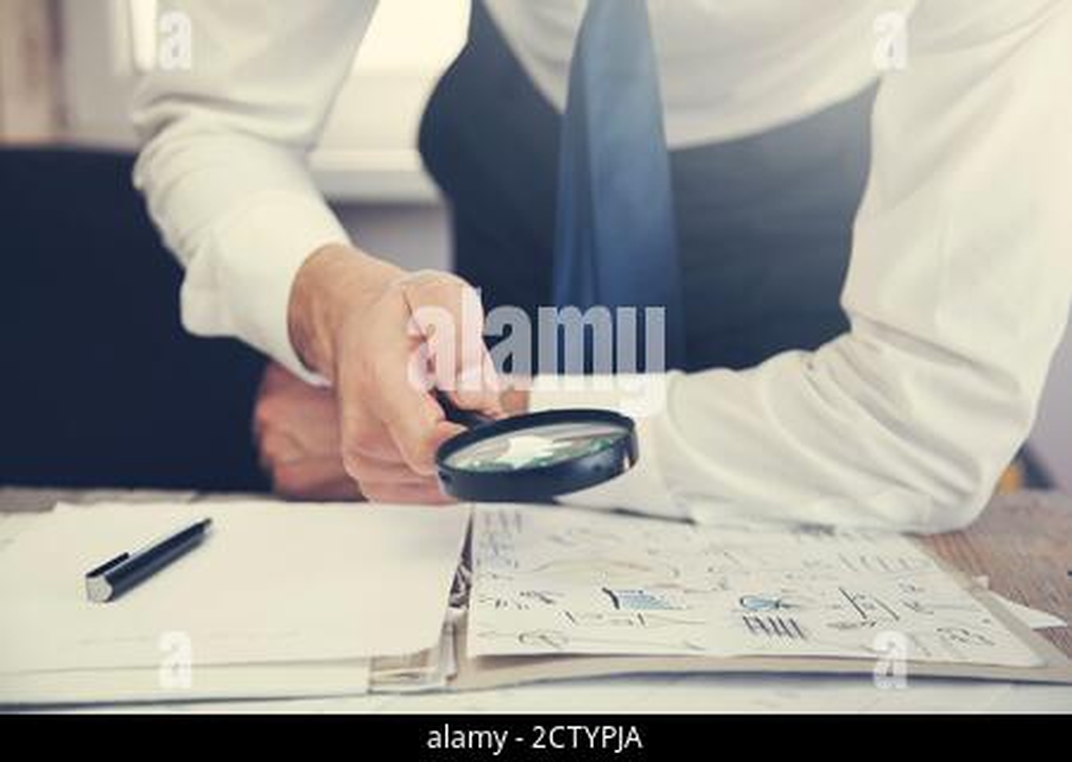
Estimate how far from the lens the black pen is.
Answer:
Roughly 85.4 cm from the viewpoint.
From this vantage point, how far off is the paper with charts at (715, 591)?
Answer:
About 85.3 cm from the camera.
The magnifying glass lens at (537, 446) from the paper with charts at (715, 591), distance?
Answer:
It comes to 11.4 cm.
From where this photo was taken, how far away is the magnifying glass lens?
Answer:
It's roughly 87.5 cm from the lens.
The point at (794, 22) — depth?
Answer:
Roughly 108.6 cm.
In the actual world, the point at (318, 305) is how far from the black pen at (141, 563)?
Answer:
Roughly 24.9 cm.
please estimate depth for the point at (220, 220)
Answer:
Approximately 109.6 cm.
